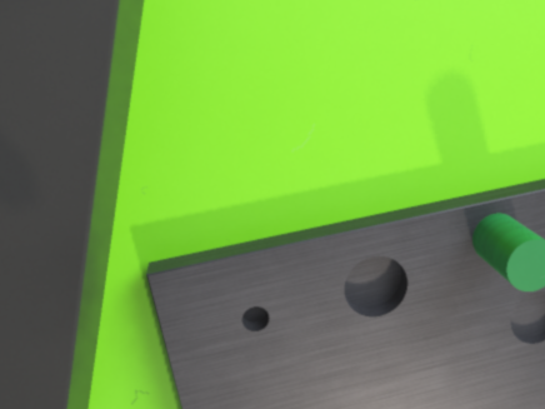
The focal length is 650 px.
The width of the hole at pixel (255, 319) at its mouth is 1 centimeter.
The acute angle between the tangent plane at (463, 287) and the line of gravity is 90°.
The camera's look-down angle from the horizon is 72°.
